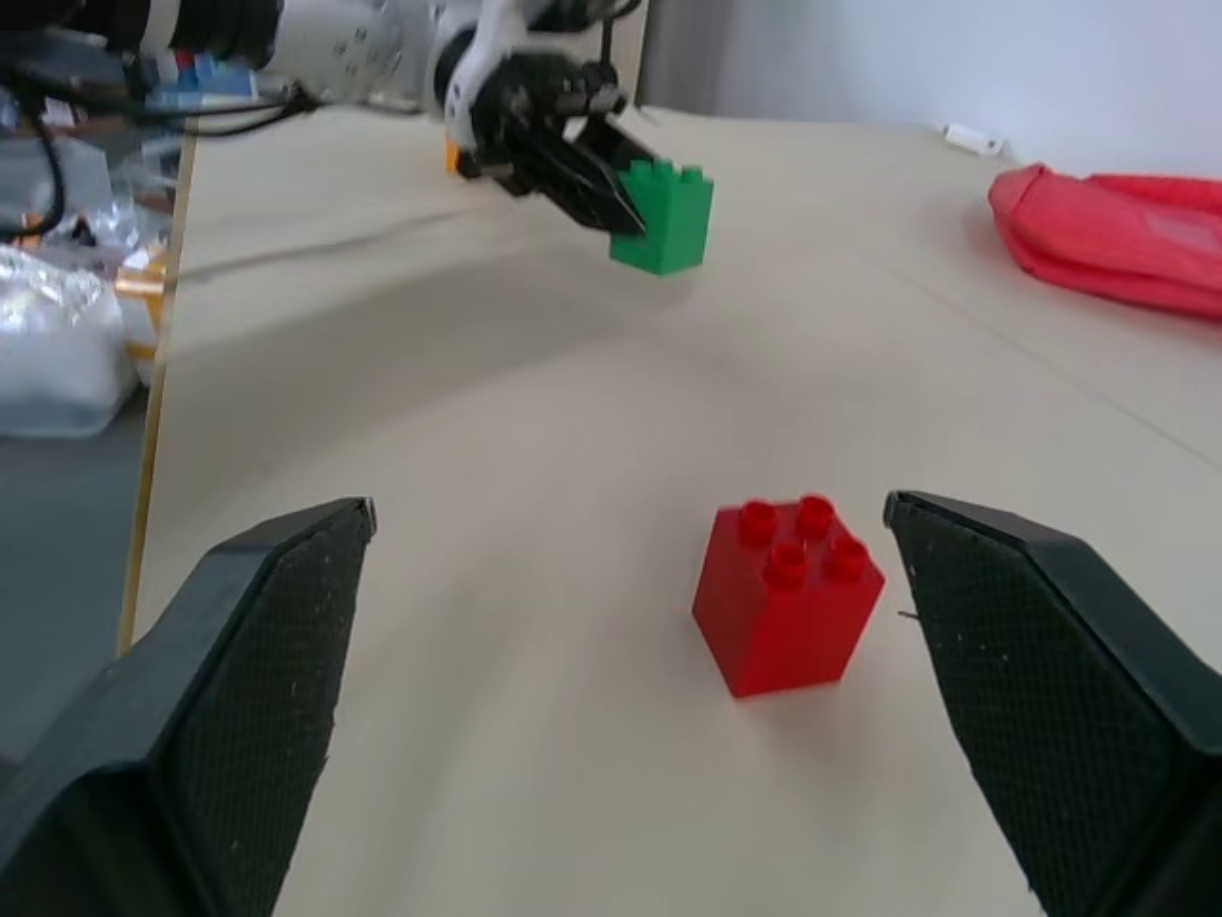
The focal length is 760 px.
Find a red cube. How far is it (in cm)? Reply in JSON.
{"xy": [781, 595], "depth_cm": 17.1}
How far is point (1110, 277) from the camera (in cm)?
46.4
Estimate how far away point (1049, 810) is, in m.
0.07
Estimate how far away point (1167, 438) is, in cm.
32.0
